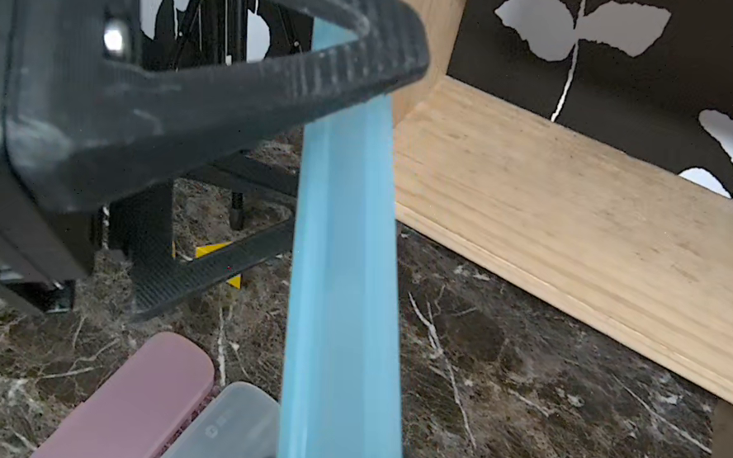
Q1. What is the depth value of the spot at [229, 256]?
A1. 7.6 in.

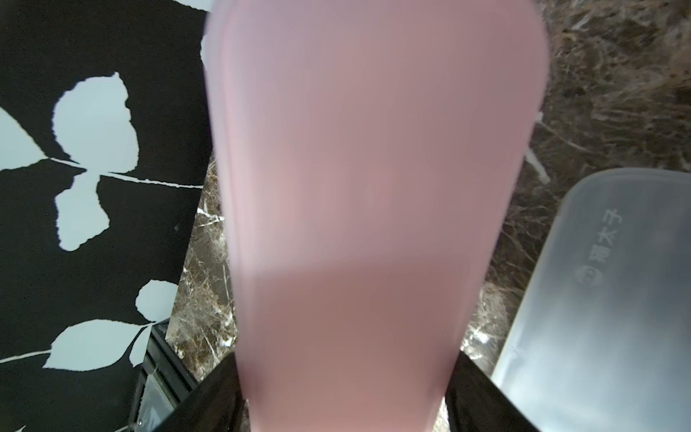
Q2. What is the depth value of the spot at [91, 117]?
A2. 10.5 in.

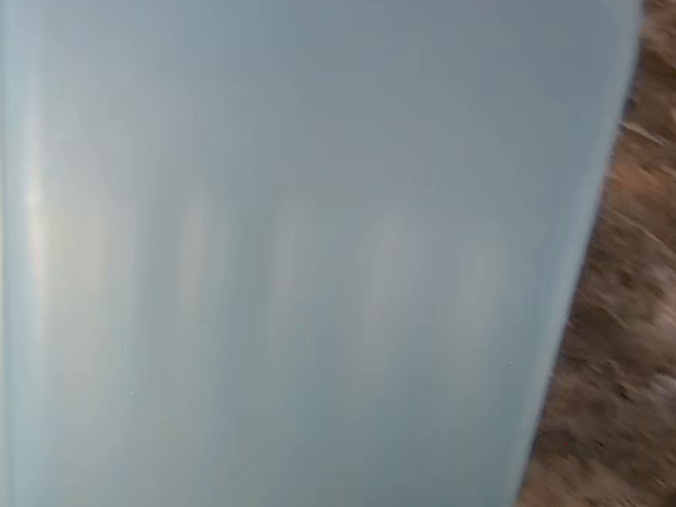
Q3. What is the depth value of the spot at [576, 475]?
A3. 10.4 in.

